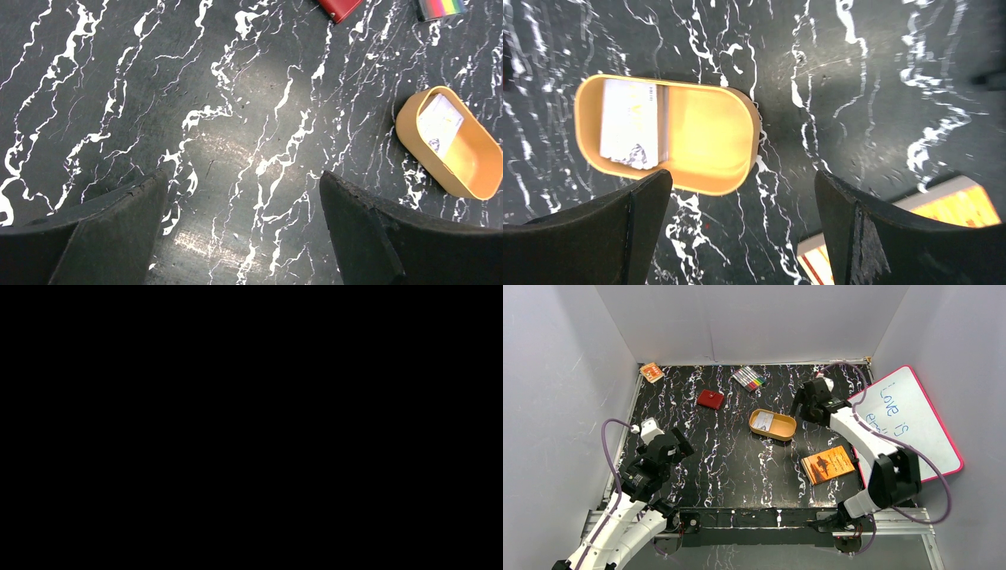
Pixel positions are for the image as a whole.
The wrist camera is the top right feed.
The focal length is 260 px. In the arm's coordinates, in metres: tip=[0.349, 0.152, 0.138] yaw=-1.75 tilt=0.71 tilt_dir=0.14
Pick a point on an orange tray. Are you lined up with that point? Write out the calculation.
Orange tray: pixel (707, 181)
Going straight down, the gripper lands at: (776, 138)
Gap right in the image ≈ -0.068 m
Gap up in the image ≈ -0.044 m
Image right, in the arm's axes = (cos(yaw), sin(yaw)) = (cos(-1.75), sin(-1.75)) = (-0.178, -0.984)
Image up, in the arm's axes = (-sin(yaw), cos(yaw)) = (0.984, -0.178)
Move = gap right × image right + gap up × image up = -0.068 × (-0.178, -0.984) + (-0.044) × (0.984, -0.178) = (-0.031, 0.075) m
Target = tip + move = (0.349, 0.152) + (-0.031, 0.075) = (0.318, 0.227) m
Distance to move = √((-0.031)² + 0.075²) = 0.081 m
Lined up (within 0.02 m)? 0.081 ≥ 0.02, so no
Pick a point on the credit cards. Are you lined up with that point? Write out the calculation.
Credit cards: pixel (632, 121)
Going straight down, the gripper lands at: (776, 138)
Gap right in the image ≈ -0.144 m
Gap up in the image ≈ 0.018 m
Image right, in the arm's axes = (cos(yaw), sin(yaw)) = (cos(-1.75), sin(-1.75)) = (-0.178, -0.984)
Image up, in the arm's axes = (-sin(yaw), cos(yaw)) = (0.984, -0.178)
Move = gap right × image right + gap up × image up = -0.144 × (-0.178, -0.984) + 0.018 × (0.984, -0.178) = (0.043, 0.138) m
Target = tip + move = (0.349, 0.152) + (0.043, 0.138) = (0.392, 0.290) m
Distance to move = √(0.043² + 0.138²) = 0.145 m
Lined up (within 0.02 m)? 0.145 ≥ 0.02, so no
